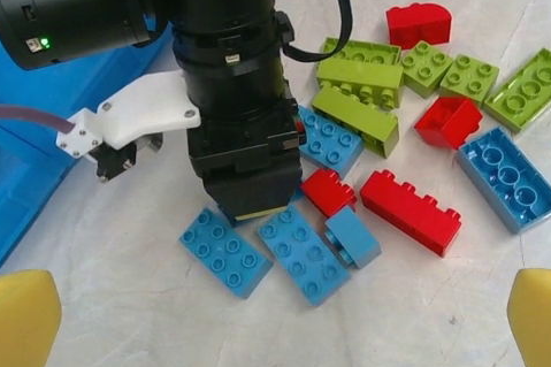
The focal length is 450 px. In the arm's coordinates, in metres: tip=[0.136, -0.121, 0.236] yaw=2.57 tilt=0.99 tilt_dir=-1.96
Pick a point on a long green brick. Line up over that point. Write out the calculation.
Long green brick: pixel (545, 76)
Spot straight below the gripper: (375, 346)
Error right in the image ≈ 0.143 m
Error up in the image ≈ 0.174 m
Image right, in the arm's axes = (cos(yaw), sin(yaw)) = (cos(2.57), sin(2.57)) = (-0.841, 0.541)
Image up, in the arm's axes = (-sin(yaw), cos(yaw)) = (-0.541, -0.841)
Move = error right * image right + error up * image up = 0.143 * (-0.841, 0.541) + 0.174 * (-0.541, -0.841) = (-0.214, -0.069) m
Goal = tip + move = (0.136, -0.121) + (-0.214, -0.069) = (-0.078, -0.190) m
Length of the move = sqrt((-0.214)^2 + (-0.069)^2) = 0.225 m
Lined up before moving (within 0.02 m)? 0.225 >= 0.02, so no
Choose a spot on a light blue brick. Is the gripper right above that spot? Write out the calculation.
Light blue brick: pixel (211, 239)
Spot straight below the gripper: (375, 346)
Error right in the image ≈ -0.108 m
Error up in the image ≈ 0.071 m
Image right, in the arm's axes = (cos(yaw), sin(yaw)) = (cos(2.57), sin(2.57)) = (-0.841, 0.541)
Image up, in the arm's axes = (-sin(yaw), cos(yaw)) = (-0.541, -0.841)
Move = error right * image right + error up * image up = -0.108 * (-0.841, 0.541) + 0.071 * (-0.541, -0.841) = (0.052, -0.118) m
Goal = tip + move = (0.136, -0.121) + (0.052, -0.118) = (0.188, -0.239) m
Length of the move = sqrt(0.052^2 + (-0.118)^2) = 0.129 m
Lined up (within 0.02 m)? 0.129 >= 0.02, so no
